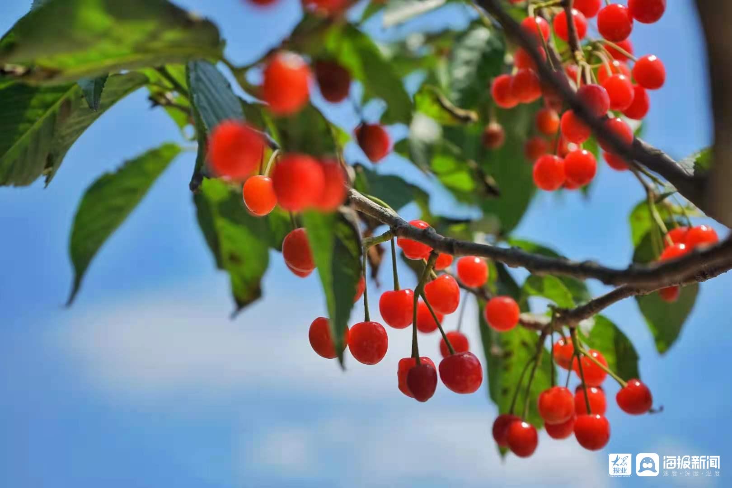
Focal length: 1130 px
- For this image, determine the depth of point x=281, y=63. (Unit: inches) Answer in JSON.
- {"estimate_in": 11.4}
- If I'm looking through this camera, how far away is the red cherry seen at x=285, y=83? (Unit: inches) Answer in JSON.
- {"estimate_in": 11.3}
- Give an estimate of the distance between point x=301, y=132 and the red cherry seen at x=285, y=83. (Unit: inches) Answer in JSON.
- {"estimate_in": 0.5}
